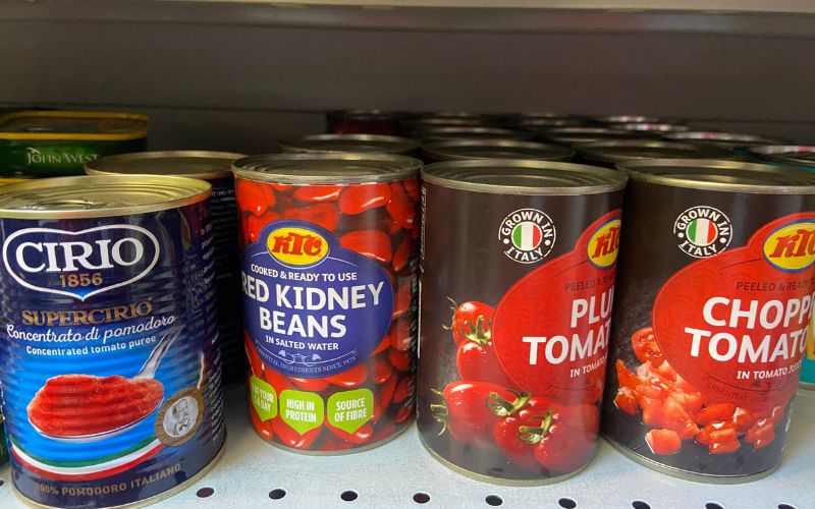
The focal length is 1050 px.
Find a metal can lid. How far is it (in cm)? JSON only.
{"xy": [524, 177], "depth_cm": 39.3}
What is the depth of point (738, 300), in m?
0.366
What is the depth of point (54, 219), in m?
0.332
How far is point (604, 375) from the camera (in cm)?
39.3
